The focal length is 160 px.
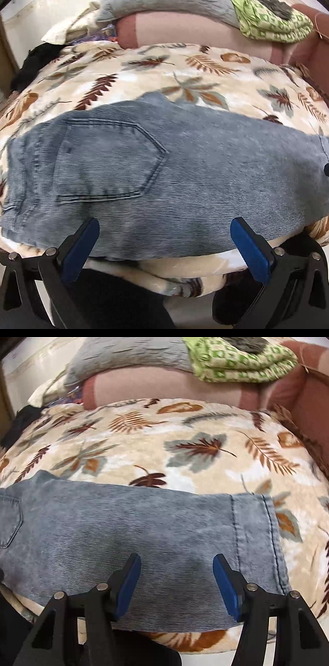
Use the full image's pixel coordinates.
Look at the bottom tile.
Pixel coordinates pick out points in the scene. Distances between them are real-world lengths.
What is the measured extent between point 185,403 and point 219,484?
430 millimetres

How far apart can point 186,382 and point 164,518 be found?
22.94 inches

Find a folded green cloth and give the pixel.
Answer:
[238,359]

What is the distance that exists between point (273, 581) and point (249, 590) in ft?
0.378

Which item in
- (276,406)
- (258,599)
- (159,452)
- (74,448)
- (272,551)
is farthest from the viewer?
(276,406)

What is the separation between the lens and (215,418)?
1.335ft

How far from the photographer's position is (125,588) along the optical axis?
0.242 feet

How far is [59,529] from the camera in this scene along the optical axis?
18.1 centimetres

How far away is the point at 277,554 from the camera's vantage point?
0.146 meters

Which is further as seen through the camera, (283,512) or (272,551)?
(283,512)

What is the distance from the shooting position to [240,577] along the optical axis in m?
0.075

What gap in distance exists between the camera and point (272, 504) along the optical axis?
0.181m

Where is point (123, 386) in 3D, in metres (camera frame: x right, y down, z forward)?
(-0.181, -0.490, 0.513)

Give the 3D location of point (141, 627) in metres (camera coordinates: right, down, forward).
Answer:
(-0.027, 0.129, 0.122)

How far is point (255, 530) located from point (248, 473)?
133mm

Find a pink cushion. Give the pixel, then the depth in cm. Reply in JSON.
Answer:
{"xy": [160, 388], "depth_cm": 51.0}

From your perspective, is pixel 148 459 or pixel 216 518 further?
pixel 148 459

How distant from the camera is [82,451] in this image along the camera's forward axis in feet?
1.058

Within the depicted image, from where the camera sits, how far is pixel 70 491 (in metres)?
0.218
